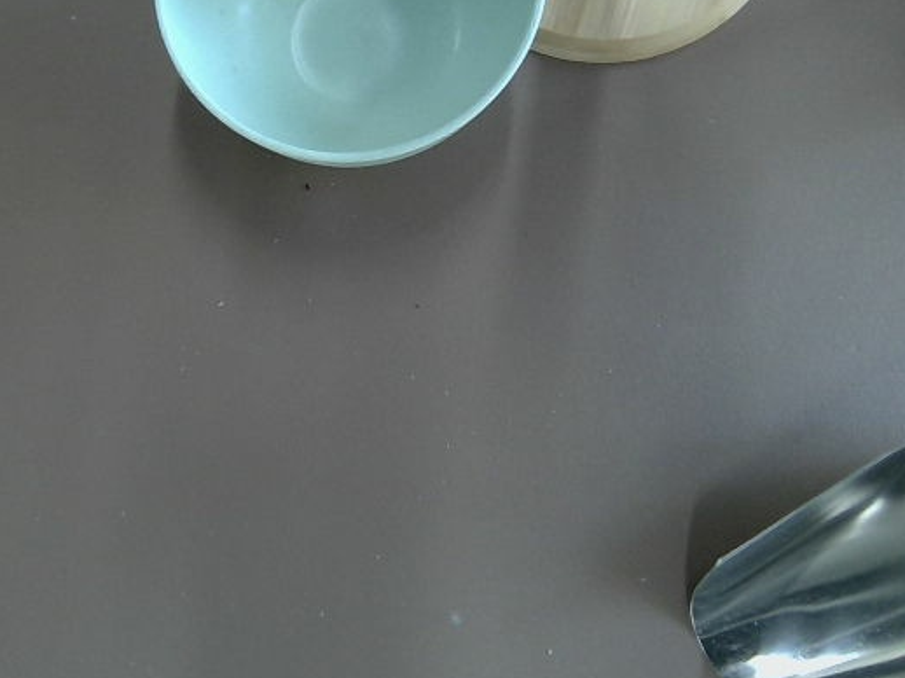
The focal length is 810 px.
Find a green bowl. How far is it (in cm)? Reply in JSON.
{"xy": [346, 20], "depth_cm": 32.8}
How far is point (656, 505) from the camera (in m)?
0.302
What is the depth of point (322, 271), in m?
0.321
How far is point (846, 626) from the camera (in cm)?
27.4
